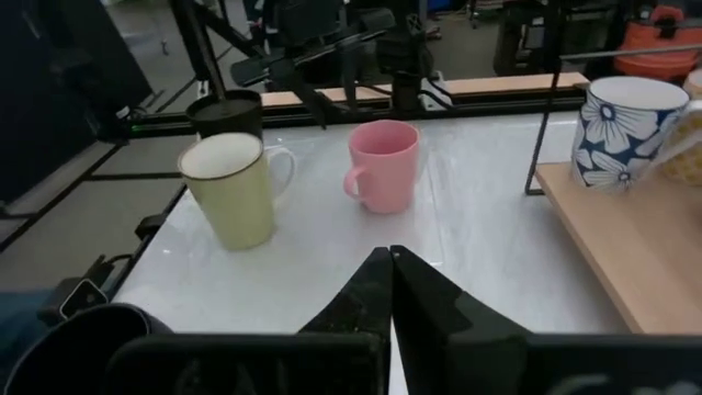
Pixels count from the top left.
Query: Where would the wooden board @ (634,229) land, bottom or top, once the image is given a quarter-turn clockwise?
Result: Bottom
Query: If I exchange the positions of the grey patterned mug @ (634,108) and the cream mug @ (223,164), which way does the grey patterned mug @ (634,108) travel in this photo, left or right?
Result: Left
Query: If the arm must stay on the far side of the cream mug @ (223,164) from the grey patterned mug @ (634,108), which side of the cream mug @ (223,164) should it be on, left or right?
Result: Left
